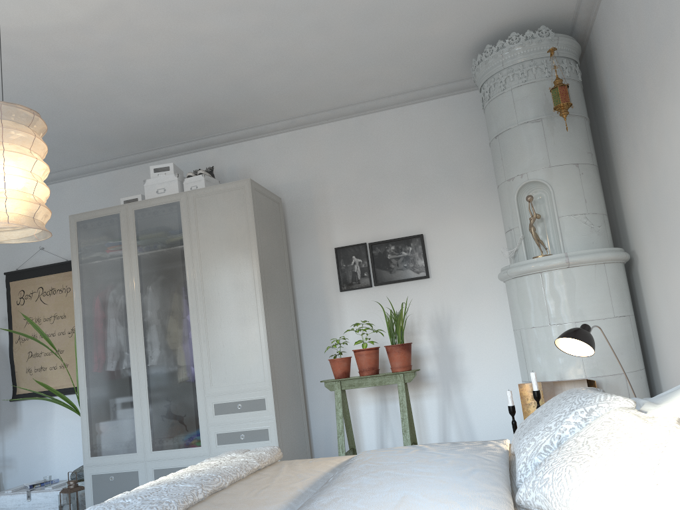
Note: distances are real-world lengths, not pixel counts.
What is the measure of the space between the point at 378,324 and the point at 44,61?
276cm

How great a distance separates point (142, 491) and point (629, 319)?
2813 millimetres

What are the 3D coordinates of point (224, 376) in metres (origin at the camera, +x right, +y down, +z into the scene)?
(-0.76, 0.80, 3.86)

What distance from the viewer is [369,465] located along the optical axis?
169 cm

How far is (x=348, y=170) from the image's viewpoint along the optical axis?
4609 mm

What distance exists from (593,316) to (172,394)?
186 inches

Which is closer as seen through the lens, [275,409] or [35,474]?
[275,409]

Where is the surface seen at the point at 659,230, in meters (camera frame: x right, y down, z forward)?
(1.63, -0.13, 3.01)

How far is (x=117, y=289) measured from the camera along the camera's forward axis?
21.9ft

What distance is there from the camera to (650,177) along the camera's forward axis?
3.03 meters

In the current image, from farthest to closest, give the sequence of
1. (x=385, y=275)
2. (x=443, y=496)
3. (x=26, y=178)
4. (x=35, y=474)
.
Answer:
(x=35, y=474), (x=385, y=275), (x=26, y=178), (x=443, y=496)

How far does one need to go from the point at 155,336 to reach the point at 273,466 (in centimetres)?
465

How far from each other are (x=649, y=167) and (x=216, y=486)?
2.58m

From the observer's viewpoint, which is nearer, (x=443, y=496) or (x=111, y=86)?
(x=443, y=496)

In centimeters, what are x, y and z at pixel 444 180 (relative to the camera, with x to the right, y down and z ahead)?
(78, -56, 441)

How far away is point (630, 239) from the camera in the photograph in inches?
142

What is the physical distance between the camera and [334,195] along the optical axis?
4610 mm

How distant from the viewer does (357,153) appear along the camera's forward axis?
4.61 metres

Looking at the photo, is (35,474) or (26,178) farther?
(35,474)

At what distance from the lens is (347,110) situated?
15.1 feet

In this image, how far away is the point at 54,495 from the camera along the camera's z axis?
4.42 m

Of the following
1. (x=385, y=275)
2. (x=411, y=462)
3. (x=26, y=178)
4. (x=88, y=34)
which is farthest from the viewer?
(x=385, y=275)

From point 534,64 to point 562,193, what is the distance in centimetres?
82
